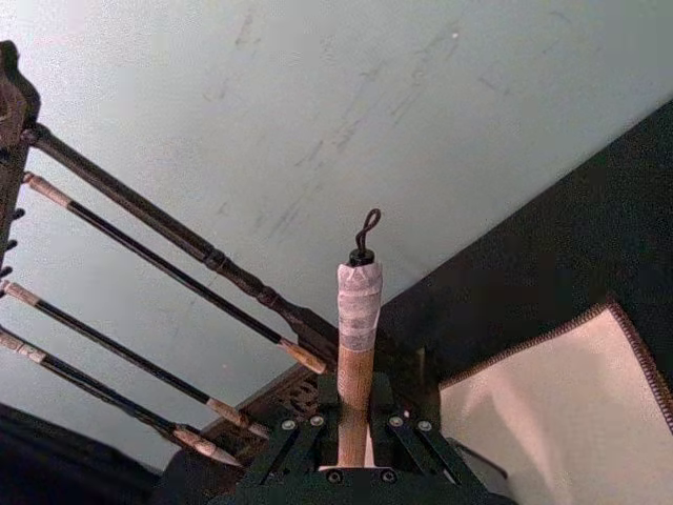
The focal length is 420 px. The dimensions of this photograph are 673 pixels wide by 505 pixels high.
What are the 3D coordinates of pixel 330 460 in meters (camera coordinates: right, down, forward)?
(-0.001, 0.068, 0.135)

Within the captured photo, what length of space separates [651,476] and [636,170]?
0.683ft

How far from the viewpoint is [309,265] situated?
48.7cm

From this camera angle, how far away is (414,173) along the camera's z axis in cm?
38.9

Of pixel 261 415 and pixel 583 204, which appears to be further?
pixel 261 415

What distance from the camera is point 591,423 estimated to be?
21.7 centimetres

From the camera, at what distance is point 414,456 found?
11.9cm

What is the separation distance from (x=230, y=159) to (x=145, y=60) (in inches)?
4.43

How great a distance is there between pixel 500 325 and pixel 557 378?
0.07 meters

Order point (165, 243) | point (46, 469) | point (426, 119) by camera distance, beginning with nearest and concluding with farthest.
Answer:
point (426, 119) → point (165, 243) → point (46, 469)

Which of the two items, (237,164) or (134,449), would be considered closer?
(237,164)

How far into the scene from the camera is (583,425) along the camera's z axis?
22.0cm

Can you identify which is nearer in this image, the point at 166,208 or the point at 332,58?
the point at 332,58

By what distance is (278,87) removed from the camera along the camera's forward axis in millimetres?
362

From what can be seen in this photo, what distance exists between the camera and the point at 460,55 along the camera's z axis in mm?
321

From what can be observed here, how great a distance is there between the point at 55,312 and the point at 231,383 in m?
0.41

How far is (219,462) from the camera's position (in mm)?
416

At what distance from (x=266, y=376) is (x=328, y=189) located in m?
0.36

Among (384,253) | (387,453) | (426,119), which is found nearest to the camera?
(387,453)

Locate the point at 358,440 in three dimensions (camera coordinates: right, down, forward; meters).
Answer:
(0.009, 0.068, 0.150)

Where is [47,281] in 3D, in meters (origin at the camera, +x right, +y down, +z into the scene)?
(-0.416, 0.041, 0.597)

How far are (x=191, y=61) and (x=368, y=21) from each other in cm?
15.7

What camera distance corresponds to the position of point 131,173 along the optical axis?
44.8cm
